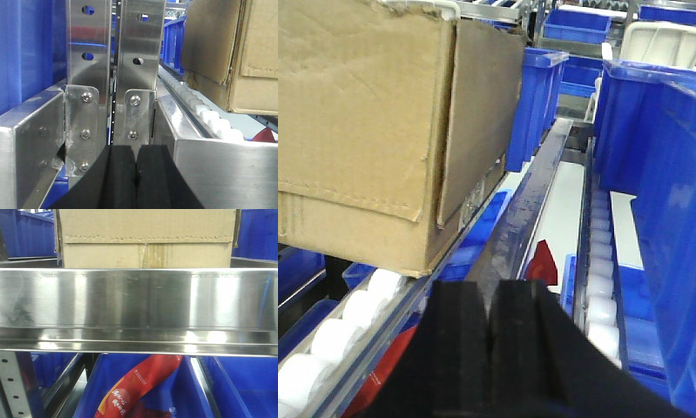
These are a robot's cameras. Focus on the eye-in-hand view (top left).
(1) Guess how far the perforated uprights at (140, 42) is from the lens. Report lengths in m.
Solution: About 0.250 m.
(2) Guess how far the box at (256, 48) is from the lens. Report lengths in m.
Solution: About 0.322 m.
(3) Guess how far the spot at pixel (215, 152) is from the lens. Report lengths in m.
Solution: About 0.165 m.
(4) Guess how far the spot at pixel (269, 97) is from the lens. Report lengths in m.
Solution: About 0.325 m.
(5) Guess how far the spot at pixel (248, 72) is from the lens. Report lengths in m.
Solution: About 0.306 m.
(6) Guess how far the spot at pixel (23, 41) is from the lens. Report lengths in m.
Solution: About 0.226 m.
